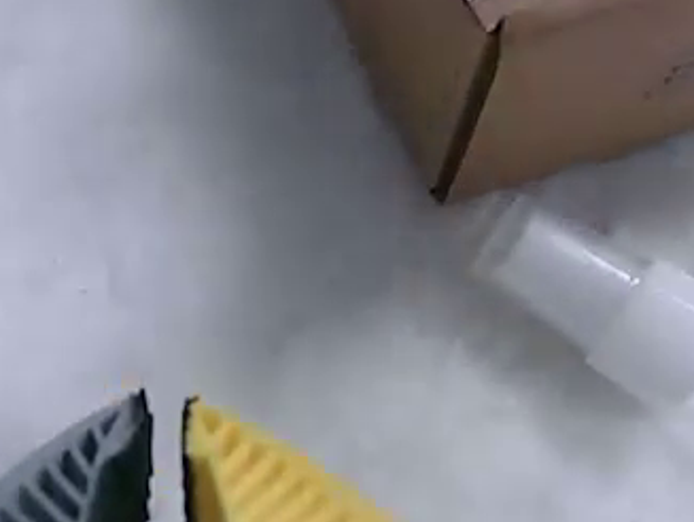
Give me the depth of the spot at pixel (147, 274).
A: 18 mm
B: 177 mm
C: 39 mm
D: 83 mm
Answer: B
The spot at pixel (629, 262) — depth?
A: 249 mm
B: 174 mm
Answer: B
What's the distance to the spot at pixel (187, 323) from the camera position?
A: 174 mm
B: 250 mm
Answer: A
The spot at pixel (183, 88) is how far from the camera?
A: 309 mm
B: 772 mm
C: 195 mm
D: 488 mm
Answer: C
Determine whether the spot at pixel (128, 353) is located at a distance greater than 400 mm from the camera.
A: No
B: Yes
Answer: A
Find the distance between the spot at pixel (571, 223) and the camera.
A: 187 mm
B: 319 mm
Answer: A
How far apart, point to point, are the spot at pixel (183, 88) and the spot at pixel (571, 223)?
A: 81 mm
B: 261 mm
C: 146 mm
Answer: A
